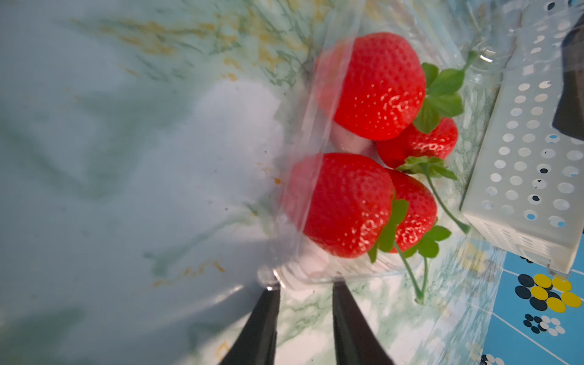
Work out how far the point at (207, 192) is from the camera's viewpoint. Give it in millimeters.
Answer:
73 millimetres.
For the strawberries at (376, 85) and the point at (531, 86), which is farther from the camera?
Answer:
The point at (531, 86).
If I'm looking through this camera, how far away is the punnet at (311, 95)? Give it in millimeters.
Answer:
91 millimetres.
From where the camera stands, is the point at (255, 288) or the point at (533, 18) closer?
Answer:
The point at (255, 288).
